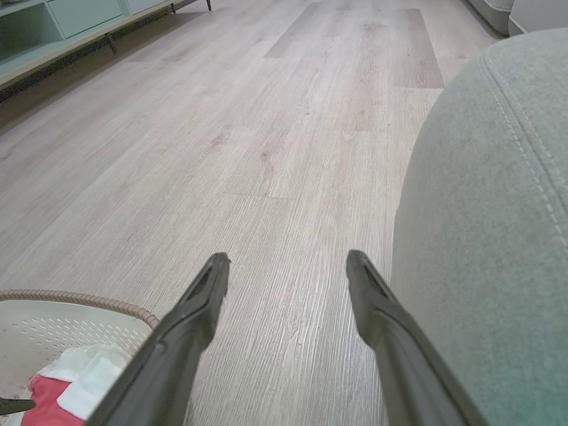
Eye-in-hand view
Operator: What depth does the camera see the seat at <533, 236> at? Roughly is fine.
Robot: Approximately 11 centimeters.
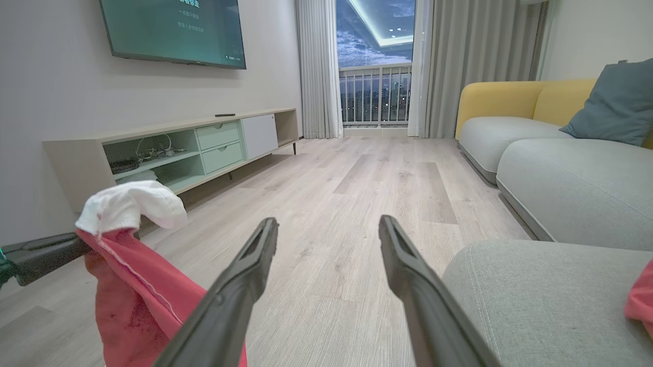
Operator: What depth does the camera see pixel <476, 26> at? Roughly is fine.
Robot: Approximately 291 centimeters.
